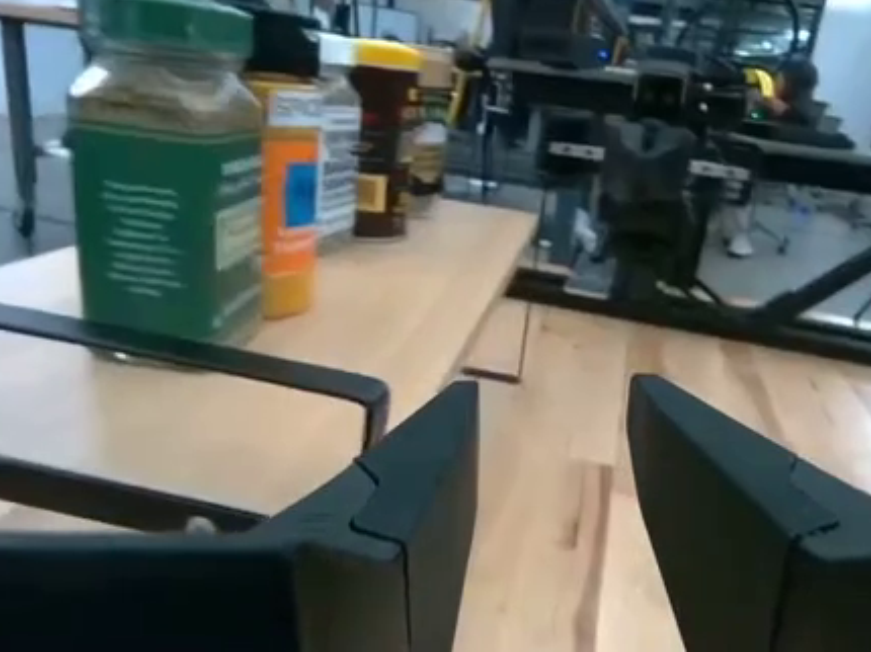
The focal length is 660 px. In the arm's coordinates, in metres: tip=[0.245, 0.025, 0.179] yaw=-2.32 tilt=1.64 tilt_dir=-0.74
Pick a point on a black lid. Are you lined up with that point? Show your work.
Black lid: at (286, 43)
Spot straight below the gripper: (525, 648)
Offset right in the picture ≈ -0.091 m
Offset up in the picture ≈ 0.136 m
Picture right, in the arm's axes = (cos(yaw), sin(yaw)) = (cos(-2.32), sin(-2.32)) = (-0.681, -0.732)
Picture up, in the arm's axes = (-sin(yaw), cos(yaw)) = (0.732, -0.681)
Move = offset right × picture right + offset up × picture up = -0.091 × (-0.681, -0.732) + 0.136 × (0.732, -0.681) = (0.162, -0.026) m
Target = tip + move = (0.245, 0.025) + (0.162, -0.026) = (0.407, -0.001) m
Distance to move = √(0.162² + (-0.026)²) = 0.164 m
Lined up (within 0.02 m)? 0.164 ≥ 0.02, so no
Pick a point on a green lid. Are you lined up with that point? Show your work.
Green lid: at (128, 17)
Spot straight below the gripper: (525, 648)
Offset right in the picture ≈ -0.115 m
Offset up in the picture ≈ 0.083 m
Picture right, in the arm's axes = (cos(yaw), sin(yaw)) = (cos(-2.32), sin(-2.32)) = (-0.681, -0.732)
Picture up, in the arm's axes = (-sin(yaw), cos(yaw)) = (0.732, -0.681)
Move = offset right × picture right + offset up × picture up = -0.115 × (-0.681, -0.732) + 0.083 × (0.732, -0.681) = (0.139, 0.028) m
Target = tip + move = (0.245, 0.025) + (0.139, 0.028) = (0.384, 0.053) m
Distance to move = √(0.139² + 0.028²) = 0.142 m
Lined up (within 0.02 m)? 0.142 ≥ 0.02, so no
